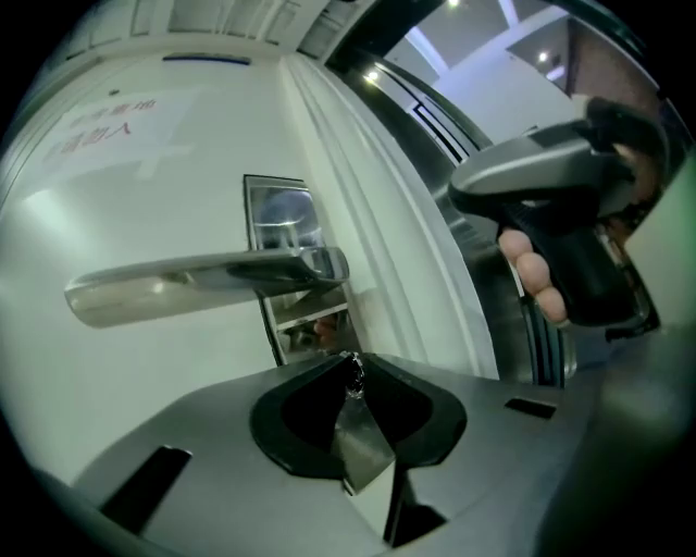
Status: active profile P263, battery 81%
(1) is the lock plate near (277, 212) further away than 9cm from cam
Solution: yes
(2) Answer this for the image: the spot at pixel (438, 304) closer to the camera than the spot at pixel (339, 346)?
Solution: no
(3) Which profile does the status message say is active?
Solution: P263
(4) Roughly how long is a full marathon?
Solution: About 42 kilometres
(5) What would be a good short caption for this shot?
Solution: Gripper approaching a door handle
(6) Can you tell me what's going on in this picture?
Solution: A fisheye view shows a gripper in front of a pale door with a metal lever handle, while a hand at the right holds a grey and black device.
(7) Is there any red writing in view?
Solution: Yes, there is red writing at the upper left.
